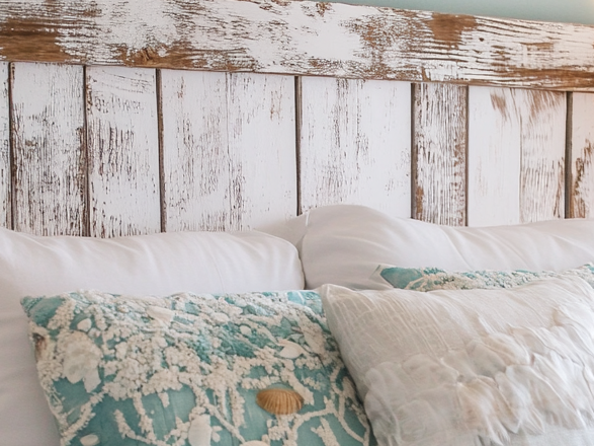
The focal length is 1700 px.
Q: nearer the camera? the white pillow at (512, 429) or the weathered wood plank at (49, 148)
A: The white pillow.
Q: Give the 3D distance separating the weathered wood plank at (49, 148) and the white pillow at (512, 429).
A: 856 millimetres.
